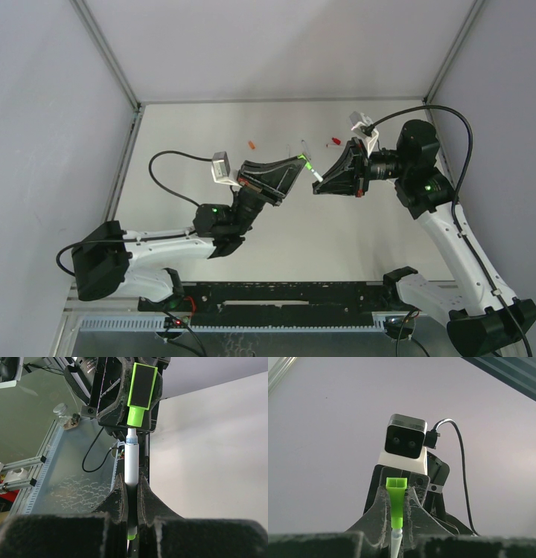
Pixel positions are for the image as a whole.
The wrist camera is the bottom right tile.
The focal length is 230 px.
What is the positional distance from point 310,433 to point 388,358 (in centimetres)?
36.7

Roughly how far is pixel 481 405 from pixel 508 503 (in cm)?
32.9

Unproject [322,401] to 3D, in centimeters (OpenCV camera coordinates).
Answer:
(-26.8, -18.8, 77.2)

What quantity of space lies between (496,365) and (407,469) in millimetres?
1959

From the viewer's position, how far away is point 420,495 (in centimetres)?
23.4

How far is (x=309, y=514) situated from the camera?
0.708 meters

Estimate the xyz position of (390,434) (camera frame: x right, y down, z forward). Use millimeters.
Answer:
(-13, -25, 246)

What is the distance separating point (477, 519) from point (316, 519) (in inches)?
19.93

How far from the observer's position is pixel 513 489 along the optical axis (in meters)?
0.706

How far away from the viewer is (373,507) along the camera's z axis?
10.5 centimetres

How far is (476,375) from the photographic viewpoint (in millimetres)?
774

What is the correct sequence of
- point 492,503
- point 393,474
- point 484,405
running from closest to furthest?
1. point 393,474
2. point 492,503
3. point 484,405

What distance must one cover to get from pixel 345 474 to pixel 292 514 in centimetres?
21.0

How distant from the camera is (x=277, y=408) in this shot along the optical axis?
77.0 centimetres

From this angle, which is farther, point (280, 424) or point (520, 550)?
point (280, 424)

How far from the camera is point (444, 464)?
33.7cm

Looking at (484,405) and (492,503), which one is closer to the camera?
(492,503)

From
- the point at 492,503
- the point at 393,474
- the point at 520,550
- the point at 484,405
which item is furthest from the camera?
the point at 484,405

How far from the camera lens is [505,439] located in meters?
0.733

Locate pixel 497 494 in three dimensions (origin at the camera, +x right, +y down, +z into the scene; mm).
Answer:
(297, 115, 705)

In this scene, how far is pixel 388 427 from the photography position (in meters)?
0.243

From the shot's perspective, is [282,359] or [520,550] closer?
[520,550]

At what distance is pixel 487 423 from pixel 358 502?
1.603 ft
